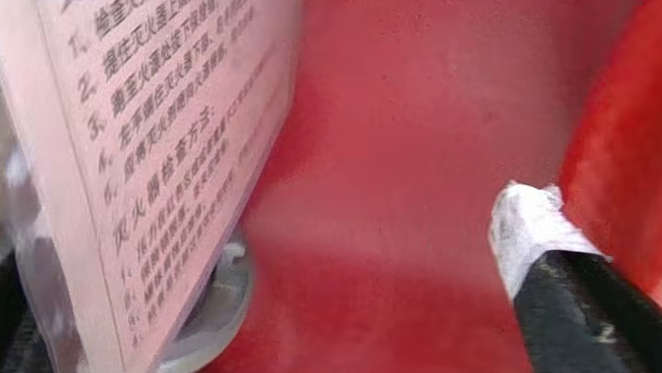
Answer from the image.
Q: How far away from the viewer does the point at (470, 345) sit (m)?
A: 0.327 metres
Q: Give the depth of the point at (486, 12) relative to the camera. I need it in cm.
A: 20.6 centimetres
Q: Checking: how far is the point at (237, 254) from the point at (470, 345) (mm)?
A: 144 millimetres
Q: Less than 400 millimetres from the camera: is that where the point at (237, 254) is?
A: Yep
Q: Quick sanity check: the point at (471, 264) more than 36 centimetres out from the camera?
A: Nope
